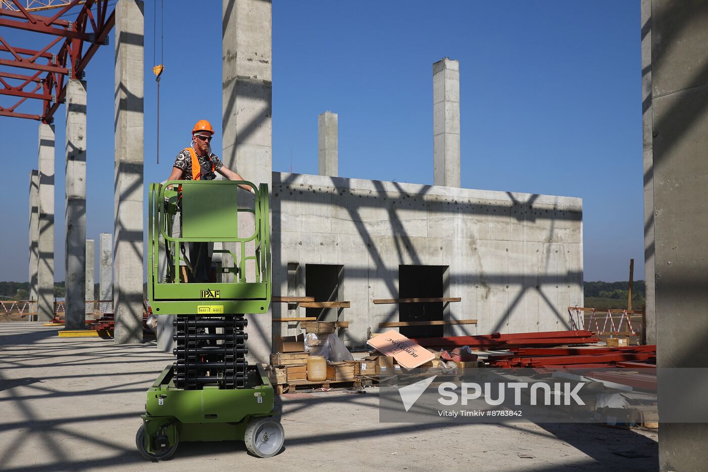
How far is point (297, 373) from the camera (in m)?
10.32
